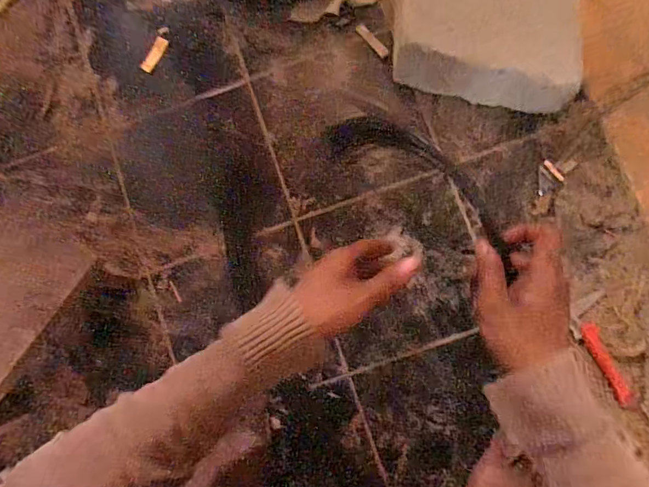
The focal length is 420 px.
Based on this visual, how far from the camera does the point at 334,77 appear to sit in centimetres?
53.4

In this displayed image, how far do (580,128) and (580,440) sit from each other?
36.7 centimetres

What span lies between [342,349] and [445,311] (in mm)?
133

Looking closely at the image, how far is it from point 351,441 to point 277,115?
414 mm

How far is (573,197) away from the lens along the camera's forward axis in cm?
50.3

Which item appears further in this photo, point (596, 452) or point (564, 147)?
point (564, 147)

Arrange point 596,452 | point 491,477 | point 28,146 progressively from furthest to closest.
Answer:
point 28,146, point 491,477, point 596,452

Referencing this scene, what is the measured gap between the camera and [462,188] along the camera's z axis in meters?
0.518

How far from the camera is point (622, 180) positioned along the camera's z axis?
49.6cm

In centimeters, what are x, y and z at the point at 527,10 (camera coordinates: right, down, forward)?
(22.2, -25.5, 45.6)

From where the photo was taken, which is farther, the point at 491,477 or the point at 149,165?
the point at 149,165

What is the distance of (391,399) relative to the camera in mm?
500

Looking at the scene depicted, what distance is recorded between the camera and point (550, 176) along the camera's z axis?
506 millimetres

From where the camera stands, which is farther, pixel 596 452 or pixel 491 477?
pixel 491 477

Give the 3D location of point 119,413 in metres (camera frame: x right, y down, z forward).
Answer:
(-0.153, 0.127, 0.311)

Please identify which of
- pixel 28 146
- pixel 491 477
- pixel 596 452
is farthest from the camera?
pixel 28 146

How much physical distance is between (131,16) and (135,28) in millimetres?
17

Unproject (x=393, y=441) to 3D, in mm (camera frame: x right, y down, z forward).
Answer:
(81, 235, 494)

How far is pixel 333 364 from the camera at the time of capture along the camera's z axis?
0.502m

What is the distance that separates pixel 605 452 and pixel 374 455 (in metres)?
0.259

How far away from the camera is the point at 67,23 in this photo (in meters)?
0.562

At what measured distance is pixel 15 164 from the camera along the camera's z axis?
1.793ft

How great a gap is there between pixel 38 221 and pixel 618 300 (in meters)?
0.728
